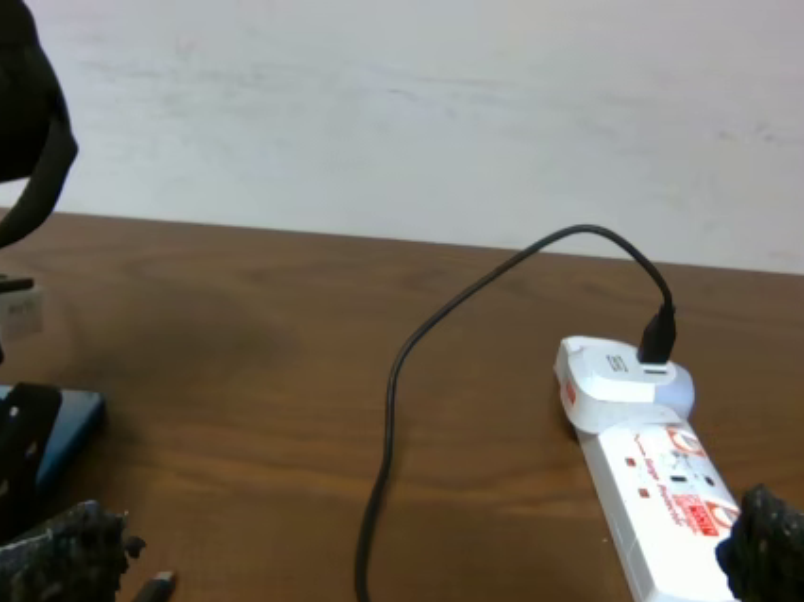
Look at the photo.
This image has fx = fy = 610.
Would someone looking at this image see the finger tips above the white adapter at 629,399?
No.
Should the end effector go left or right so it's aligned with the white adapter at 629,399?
Confirmed: right.
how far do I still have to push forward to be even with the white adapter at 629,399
Looks like 22.7 cm.
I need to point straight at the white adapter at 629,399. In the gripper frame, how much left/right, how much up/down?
Move 12.1 cm right and 10.3 cm down.
